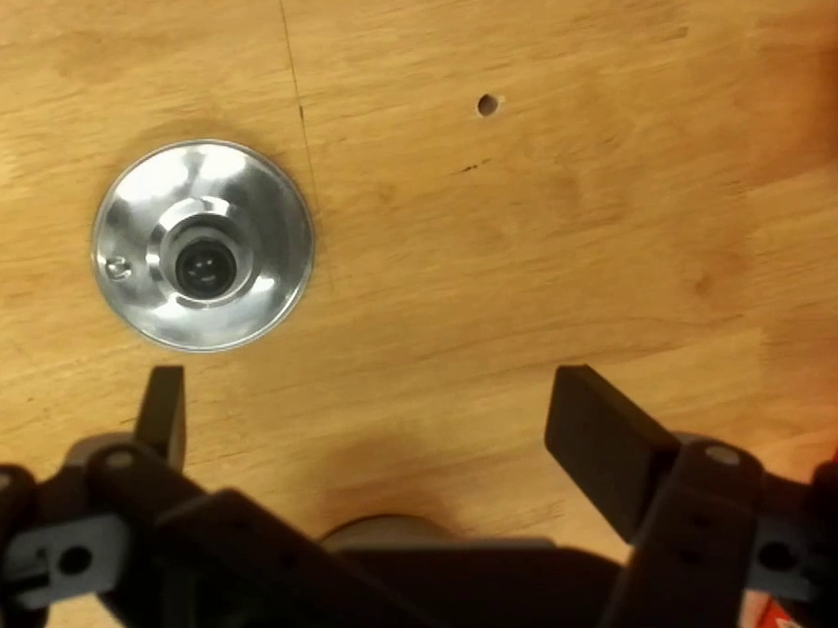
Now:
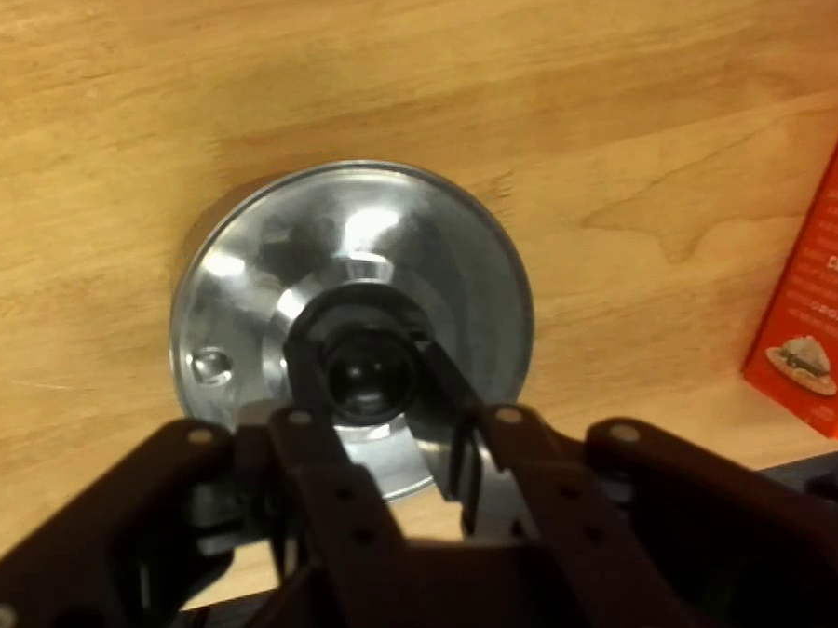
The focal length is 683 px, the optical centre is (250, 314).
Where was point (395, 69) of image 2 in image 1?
[470, 436]
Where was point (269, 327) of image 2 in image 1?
moved
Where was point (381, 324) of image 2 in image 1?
moved
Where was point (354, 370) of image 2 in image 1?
moved
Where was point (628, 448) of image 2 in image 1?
on the gripper
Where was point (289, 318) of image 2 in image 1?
moved
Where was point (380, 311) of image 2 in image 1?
moved
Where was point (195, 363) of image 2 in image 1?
moved
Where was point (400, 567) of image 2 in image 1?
on the gripper
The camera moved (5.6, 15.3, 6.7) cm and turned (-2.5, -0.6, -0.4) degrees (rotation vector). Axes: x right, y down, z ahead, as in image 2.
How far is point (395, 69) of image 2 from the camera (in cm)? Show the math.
Match in image 1: (470, 436)
Lens distortion: small
Corrected for the turn = (470, 436) rotated by (2.5, 0.6, 0.4) degrees = (476, 407)
Parallax in y = 407 − 69 = 338 px
Pixels from centre = 407 − 314 = 93 px
Depth = (focal length × move down − pixels from centre × move ahead) / parallax = (683 × 15.3 − 93 × 6.7) / 338 = (10449.9 − 623.1) / 338 = 9826.8 / 338 = 29.1 cm
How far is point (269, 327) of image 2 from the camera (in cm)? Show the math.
Match in image 1: it moved, so can't triangulate
Depth ≈ 17.9 cm
